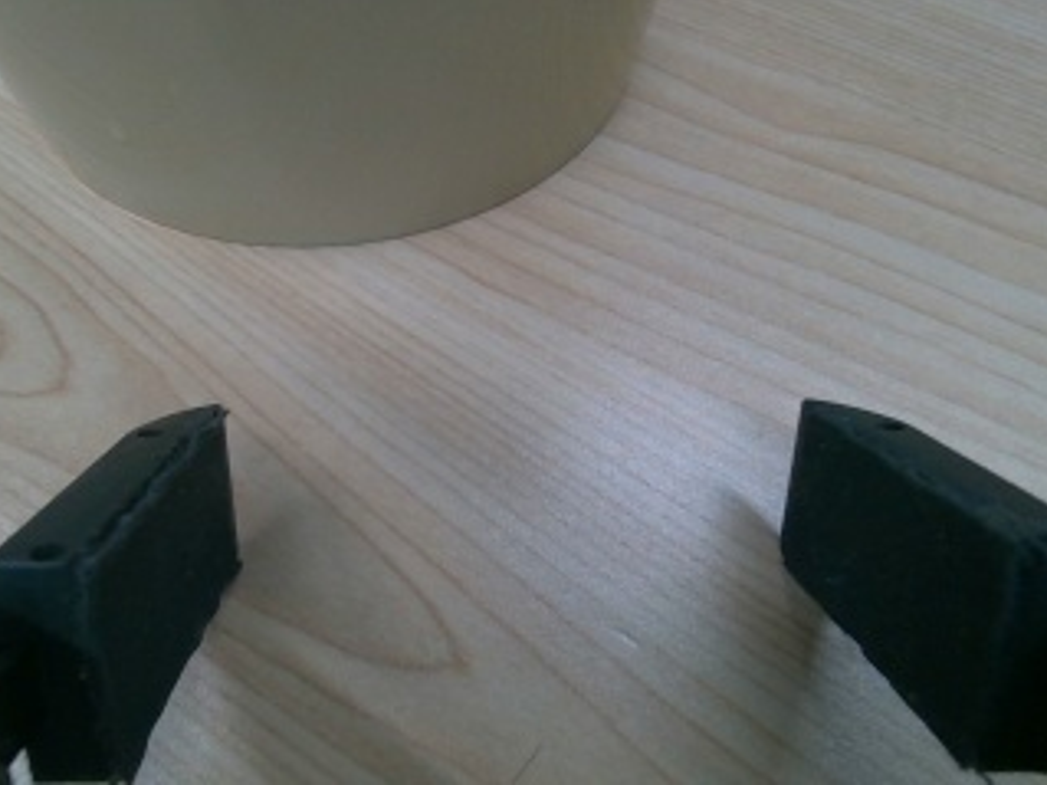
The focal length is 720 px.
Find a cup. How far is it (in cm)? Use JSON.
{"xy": [297, 119], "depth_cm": 10.2}
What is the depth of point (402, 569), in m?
0.100
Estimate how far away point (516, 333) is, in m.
0.119
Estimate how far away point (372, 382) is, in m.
0.115
